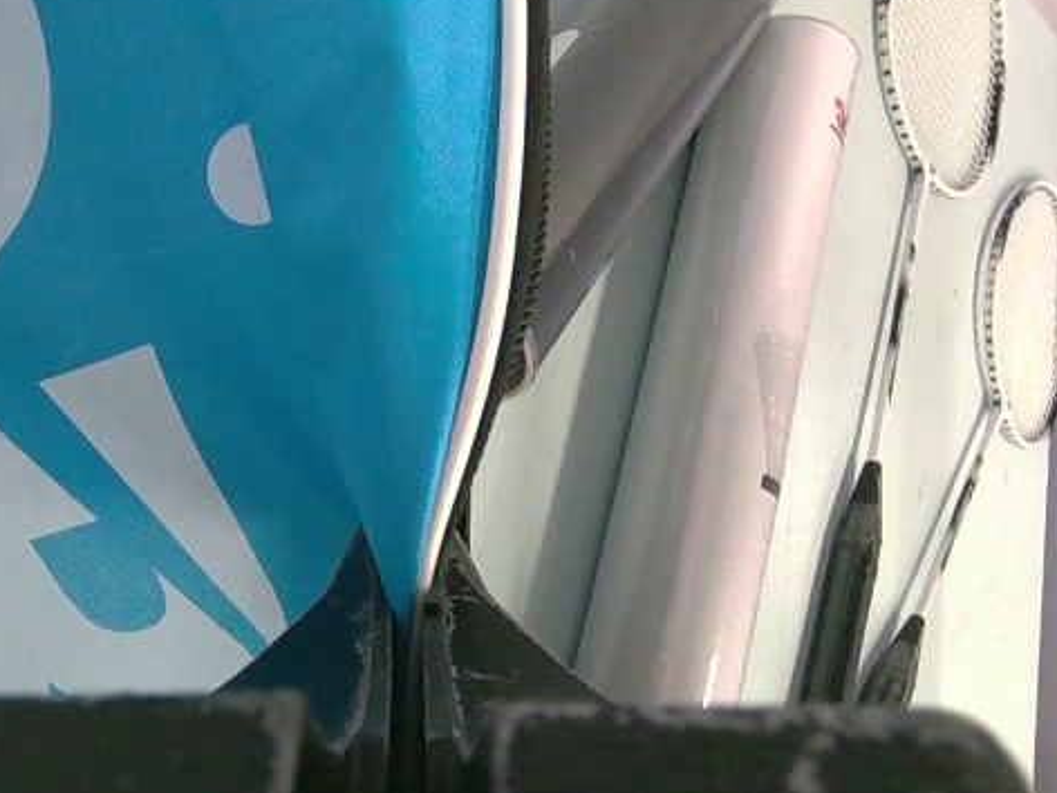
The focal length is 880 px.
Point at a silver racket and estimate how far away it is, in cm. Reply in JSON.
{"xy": [1026, 287], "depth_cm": 70.7}
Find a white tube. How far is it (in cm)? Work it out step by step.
Location: (668, 635)
Opposite edges: (649, 345), (798, 378)
Size in the image = √((798 − 649)² + (378 − 345)²) = 153 px
Real size ≈ 6.3 cm
Depth = focal length × real size ÷ size in the image = 880 × 6.3 ÷ 153 = 36.2 cm
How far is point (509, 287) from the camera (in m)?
0.104
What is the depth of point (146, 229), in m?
0.204
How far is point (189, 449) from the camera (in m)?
0.223
